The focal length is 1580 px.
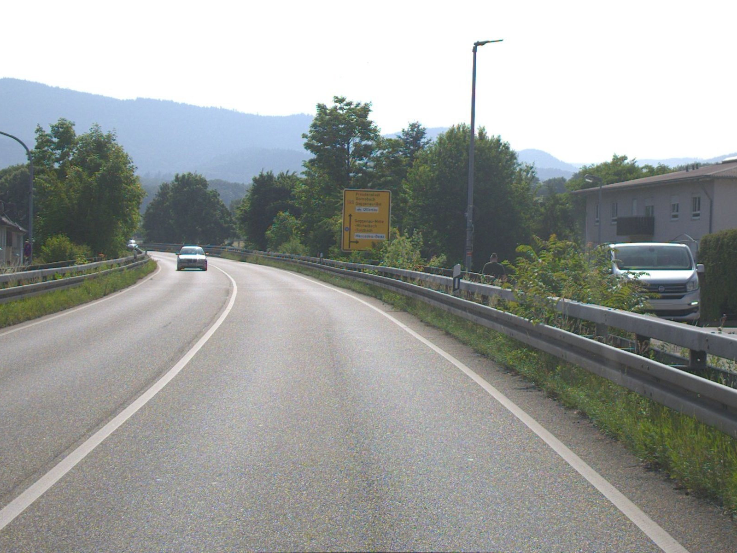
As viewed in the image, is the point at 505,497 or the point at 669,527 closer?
the point at 669,527

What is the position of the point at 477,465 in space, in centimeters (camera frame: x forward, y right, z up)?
(1105, 77, -131)

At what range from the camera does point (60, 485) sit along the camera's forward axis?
391 inches

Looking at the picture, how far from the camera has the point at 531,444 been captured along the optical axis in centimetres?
1208

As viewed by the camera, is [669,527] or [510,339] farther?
[510,339]

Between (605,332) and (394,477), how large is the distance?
6884mm

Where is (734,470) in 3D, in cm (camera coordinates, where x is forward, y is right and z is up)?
(941, 218, -115)

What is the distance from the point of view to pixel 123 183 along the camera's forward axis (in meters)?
73.6

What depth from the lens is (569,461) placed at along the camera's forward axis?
11.1 meters

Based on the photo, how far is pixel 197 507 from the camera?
29.8ft

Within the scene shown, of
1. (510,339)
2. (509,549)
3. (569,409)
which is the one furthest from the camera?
(510,339)

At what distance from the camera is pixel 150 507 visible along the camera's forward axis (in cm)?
912

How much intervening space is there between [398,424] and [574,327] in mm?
3985

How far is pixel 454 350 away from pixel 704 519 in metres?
13.6

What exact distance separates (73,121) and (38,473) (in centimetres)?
6894

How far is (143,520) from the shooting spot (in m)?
8.78

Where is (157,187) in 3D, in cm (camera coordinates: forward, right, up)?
(7456, -995, 416)

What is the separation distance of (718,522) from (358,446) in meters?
3.90

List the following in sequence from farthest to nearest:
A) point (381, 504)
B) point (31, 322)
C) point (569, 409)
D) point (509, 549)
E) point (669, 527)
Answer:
point (31, 322), point (569, 409), point (381, 504), point (669, 527), point (509, 549)

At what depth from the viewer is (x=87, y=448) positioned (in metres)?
11.6

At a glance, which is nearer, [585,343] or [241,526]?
[241,526]

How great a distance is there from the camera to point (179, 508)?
9072mm

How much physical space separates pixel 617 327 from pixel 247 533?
27.0 feet
